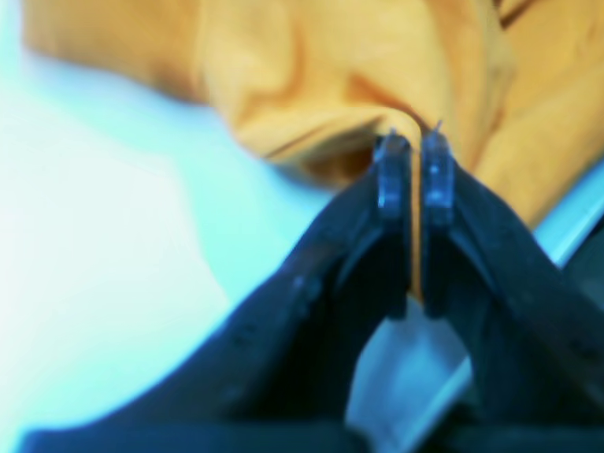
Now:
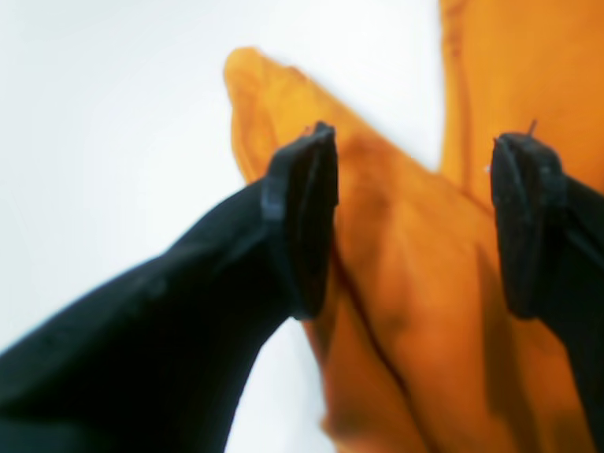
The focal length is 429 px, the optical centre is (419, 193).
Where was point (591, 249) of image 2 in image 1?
on the gripper
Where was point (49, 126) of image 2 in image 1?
out of view
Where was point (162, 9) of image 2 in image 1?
out of view
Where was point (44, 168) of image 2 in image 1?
out of view
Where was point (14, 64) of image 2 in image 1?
out of view
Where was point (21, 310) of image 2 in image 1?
out of view
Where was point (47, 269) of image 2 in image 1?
out of view
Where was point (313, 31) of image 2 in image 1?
out of view
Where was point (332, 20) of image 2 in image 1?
out of view
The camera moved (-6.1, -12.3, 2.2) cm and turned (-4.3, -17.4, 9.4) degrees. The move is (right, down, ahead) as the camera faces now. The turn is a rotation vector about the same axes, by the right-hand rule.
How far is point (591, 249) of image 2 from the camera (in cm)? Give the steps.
In image 1: it moves with the camera, so can't triangulate
Depth ≈ 7.3 cm
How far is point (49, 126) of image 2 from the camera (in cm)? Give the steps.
In image 1: out of view, so can't triangulate
Depth ≈ 17.0 cm
